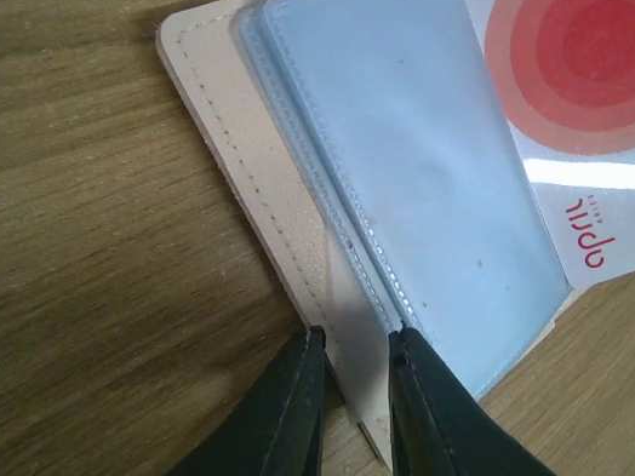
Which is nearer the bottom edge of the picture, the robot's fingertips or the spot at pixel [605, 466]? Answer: the spot at pixel [605, 466]
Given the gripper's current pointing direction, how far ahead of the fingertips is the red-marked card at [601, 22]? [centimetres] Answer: about 4.1 centimetres
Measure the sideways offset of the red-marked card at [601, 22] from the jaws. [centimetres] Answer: right 5.5 centimetres
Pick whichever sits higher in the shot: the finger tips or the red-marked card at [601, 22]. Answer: the red-marked card at [601, 22]
